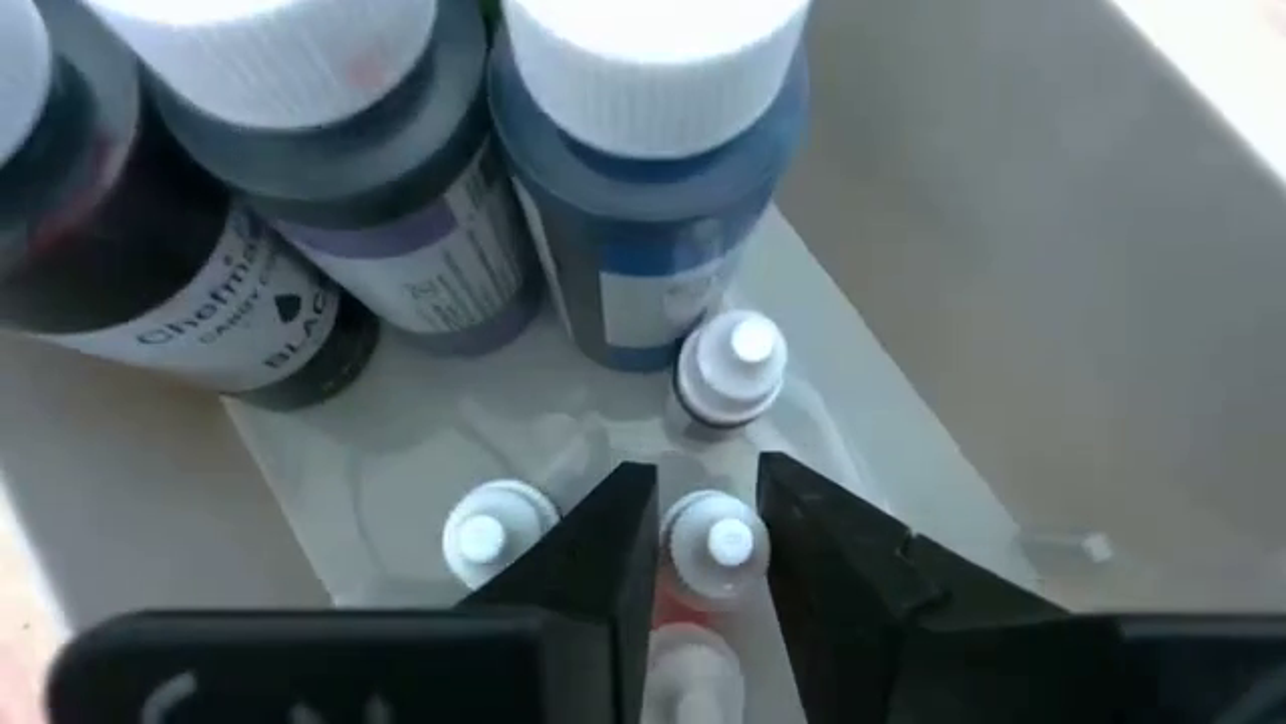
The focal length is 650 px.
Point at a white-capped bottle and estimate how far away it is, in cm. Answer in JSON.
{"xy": [716, 550], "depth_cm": 8.8}
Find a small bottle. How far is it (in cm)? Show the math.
Pixel: (503, 519)
Edges: (448, 564), (535, 489)
Size in pixels = √((535 - 448)² + (564 - 489)²) = 115 px
True size ≈ 1.6 cm
Distance from the camera = focal length · true size / size in pixels = 650 · 1.6 / 115 = 9.0 cm
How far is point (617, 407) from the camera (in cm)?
13.5
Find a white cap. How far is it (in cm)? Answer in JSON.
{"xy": [654, 73], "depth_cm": 4.8}
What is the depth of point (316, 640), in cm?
3.5
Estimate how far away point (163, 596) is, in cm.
8.8
